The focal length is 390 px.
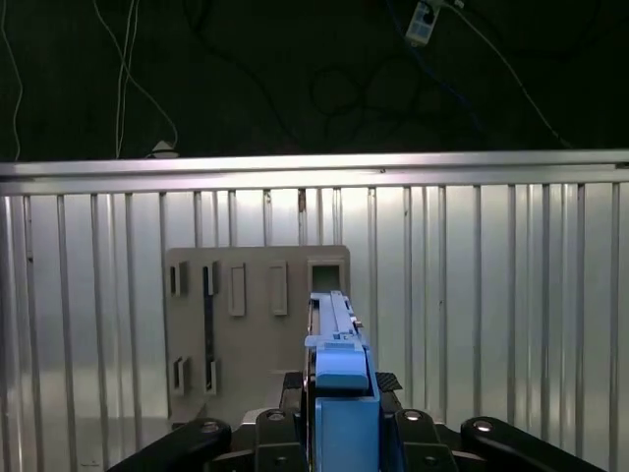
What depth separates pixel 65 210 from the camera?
447 millimetres

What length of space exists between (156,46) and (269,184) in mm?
1109

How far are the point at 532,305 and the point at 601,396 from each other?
13.7 centimetres

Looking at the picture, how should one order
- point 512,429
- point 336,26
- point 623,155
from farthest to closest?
point 336,26 > point 623,155 > point 512,429

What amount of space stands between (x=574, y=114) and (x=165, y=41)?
53.78 inches

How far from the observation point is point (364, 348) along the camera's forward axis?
0.148 meters

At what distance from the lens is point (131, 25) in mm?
1272

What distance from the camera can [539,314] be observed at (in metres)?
0.449

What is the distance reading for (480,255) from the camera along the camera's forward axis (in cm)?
44.7

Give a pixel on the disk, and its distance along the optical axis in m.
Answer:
[339, 370], 0.131 m

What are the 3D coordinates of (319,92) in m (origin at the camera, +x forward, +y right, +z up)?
(1.265, 0.026, 0.479)

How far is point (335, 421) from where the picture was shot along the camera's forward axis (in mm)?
126

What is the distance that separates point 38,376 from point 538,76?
1.502 m

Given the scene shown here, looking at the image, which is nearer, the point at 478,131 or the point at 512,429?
the point at 512,429

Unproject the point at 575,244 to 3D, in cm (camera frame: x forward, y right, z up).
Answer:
(44.6, 30.4, -0.5)

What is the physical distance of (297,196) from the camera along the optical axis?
446 mm

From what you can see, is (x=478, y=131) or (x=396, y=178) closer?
(x=396, y=178)

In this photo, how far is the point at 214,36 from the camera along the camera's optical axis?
126.4 cm
